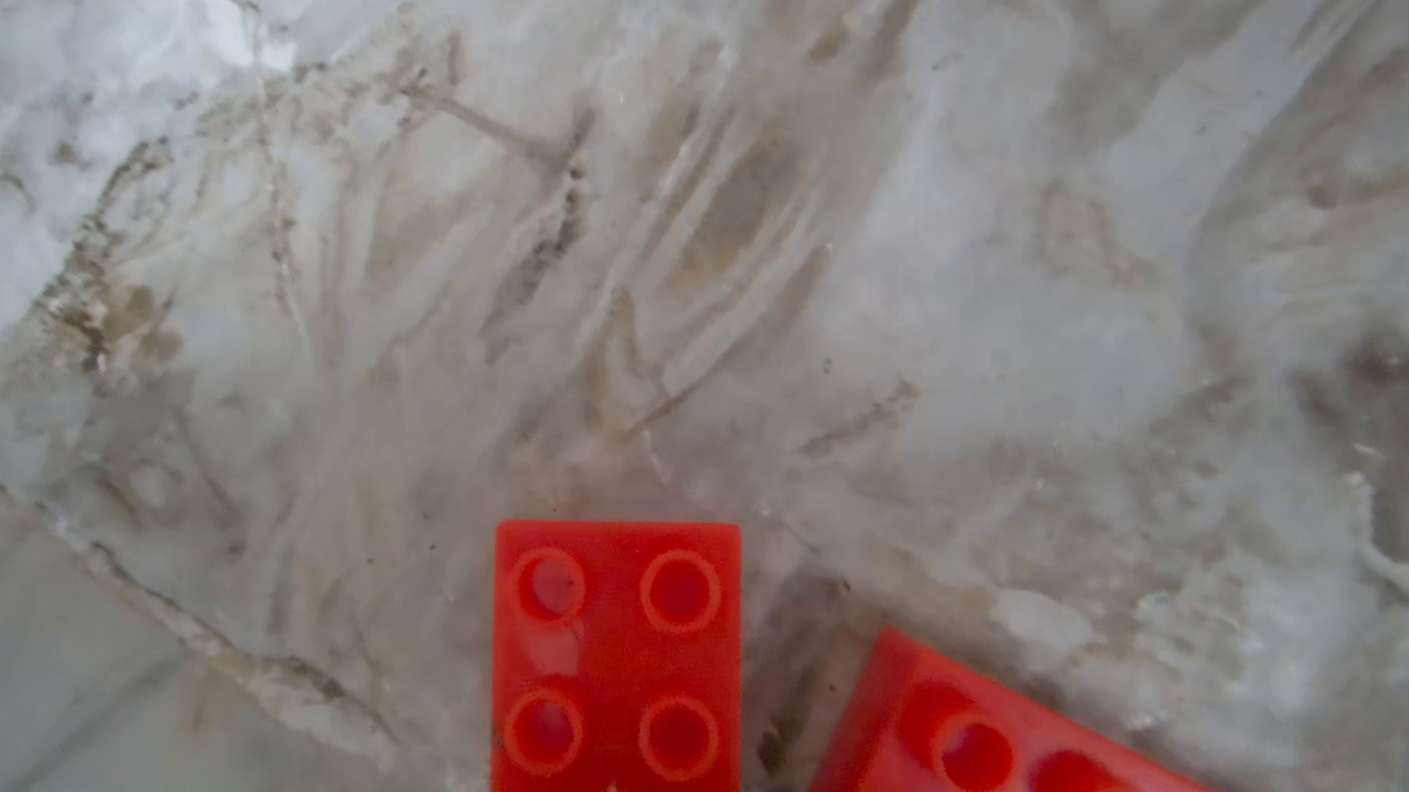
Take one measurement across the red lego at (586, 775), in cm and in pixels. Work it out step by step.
Physical span ≈ 2.9 cm
Opposite edges: (491, 775), (739, 777)
Apparent span = sqrt((739 - 491)^2 + (777 - 775)^2) = 248 px
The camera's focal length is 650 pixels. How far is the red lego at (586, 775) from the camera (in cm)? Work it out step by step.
Distance from the camera = focal length * physical span / apparent span = 650 * 2.9 / 248 = 7.6 cm
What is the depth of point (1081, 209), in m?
0.094
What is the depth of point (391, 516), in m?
0.108
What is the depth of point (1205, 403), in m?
0.090
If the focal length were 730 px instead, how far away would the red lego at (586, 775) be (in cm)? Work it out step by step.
Distance from the camera = focal length * physical span / apparent span = 730 * 2.9 / 248 = 8.5 cm
